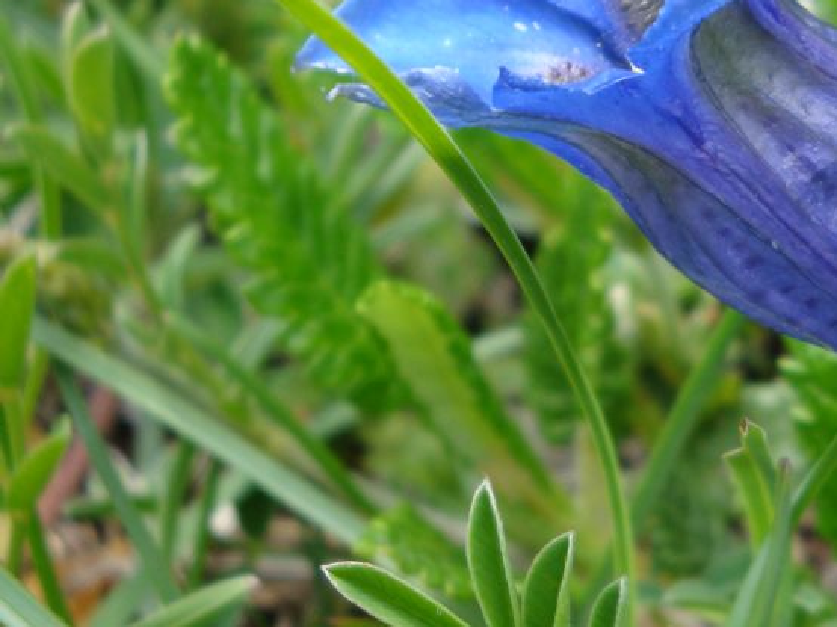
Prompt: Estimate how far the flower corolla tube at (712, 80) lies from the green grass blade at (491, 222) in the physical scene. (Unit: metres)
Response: 0.015 m

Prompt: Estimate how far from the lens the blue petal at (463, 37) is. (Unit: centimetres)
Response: 14.9 cm

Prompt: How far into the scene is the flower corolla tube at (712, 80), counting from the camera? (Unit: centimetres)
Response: 14.3 cm

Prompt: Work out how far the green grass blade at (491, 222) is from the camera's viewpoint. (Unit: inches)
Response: 5.7 in

